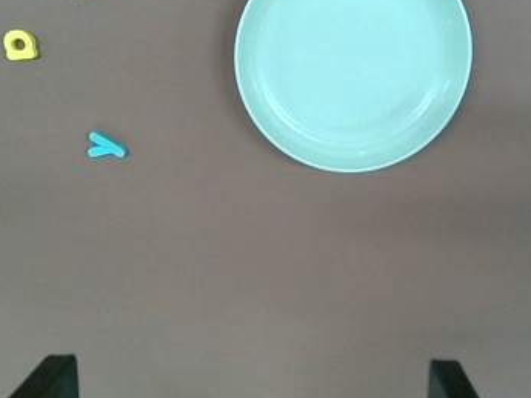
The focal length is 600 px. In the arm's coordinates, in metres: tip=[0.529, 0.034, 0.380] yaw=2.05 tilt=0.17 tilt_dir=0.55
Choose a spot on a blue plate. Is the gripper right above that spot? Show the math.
Blue plate: pixel (353, 39)
Where the gripper would land: (274, 103)
Error right in the picture ≈ 0.068 m
Error up in the picture ≈ 0.054 m
Picture right, in the arm's axes = (cos(yaw), sin(yaw)) = (cos(2.05), sin(2.05)) = (-0.461, 0.887)
Picture up, in the arm's axes = (-sin(yaw), cos(yaw)) = (-0.887, -0.461)
Move = error right × picture right + error up × picture up = 0.068 × (-0.461, 0.887) + 0.054 × (-0.887, -0.461) = (-0.079, 0.035) m
Target = tip + move = (0.529, 0.034) + (-0.079, 0.035) = (0.450, 0.069) m
Length of the move = √((-0.079)² + 0.035²) = 0.086 m
Lined up (within 0.02 m)? 0.086 ≥ 0.02, so no
